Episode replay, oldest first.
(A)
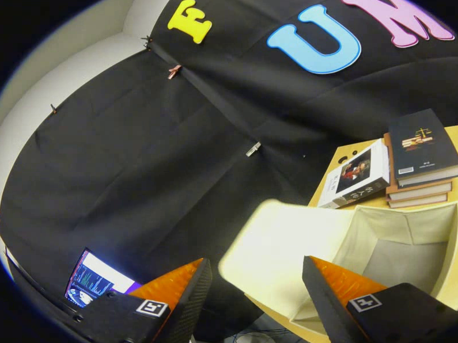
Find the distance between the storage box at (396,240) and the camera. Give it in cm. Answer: 24.1
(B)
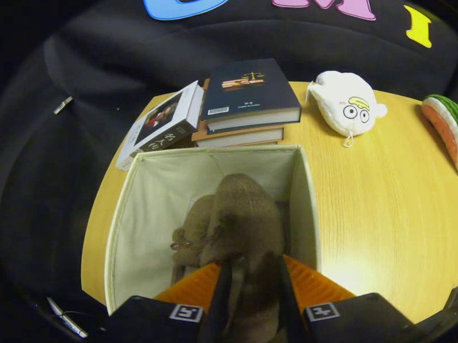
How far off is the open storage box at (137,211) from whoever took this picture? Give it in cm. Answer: 20.9
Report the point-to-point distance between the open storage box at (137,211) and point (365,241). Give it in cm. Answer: 35.5
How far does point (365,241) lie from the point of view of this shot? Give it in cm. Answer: 23.9
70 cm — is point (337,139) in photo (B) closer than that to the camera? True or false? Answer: True.
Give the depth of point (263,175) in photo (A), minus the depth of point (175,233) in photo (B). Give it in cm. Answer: 82.7
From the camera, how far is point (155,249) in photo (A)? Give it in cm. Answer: 82.1
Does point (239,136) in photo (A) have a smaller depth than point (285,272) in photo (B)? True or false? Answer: False.
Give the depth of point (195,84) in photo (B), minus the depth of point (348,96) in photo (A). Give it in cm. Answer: -17.3
